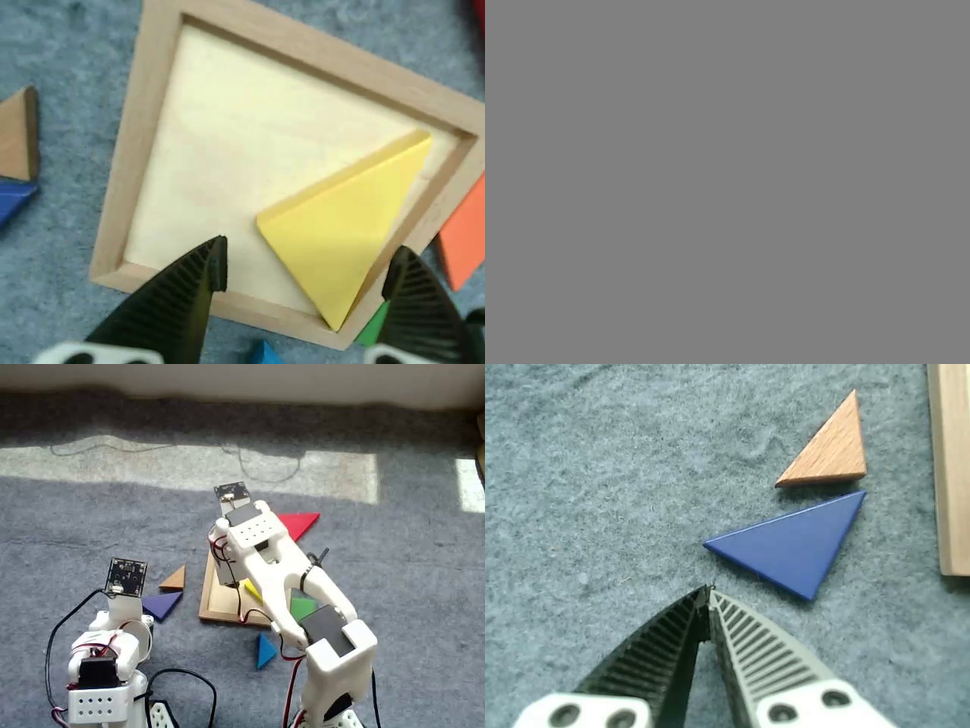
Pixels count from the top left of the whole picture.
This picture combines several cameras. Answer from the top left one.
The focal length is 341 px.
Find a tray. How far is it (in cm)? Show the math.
Location: (126, 159)
Endpoints: (119, 128), (448, 217)
Apparent size = √((448 - 119)² + (217 - 128)²) = 341 px
Real size ≈ 12.7 cm
Distance = focal length × real size / apparent size = 341 × 12.7 / 341 = 12.7 cm
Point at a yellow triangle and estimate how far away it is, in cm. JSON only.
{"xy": [345, 243], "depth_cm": 13.3}
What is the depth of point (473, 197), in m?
0.130
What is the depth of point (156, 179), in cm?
12.8
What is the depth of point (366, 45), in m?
0.108
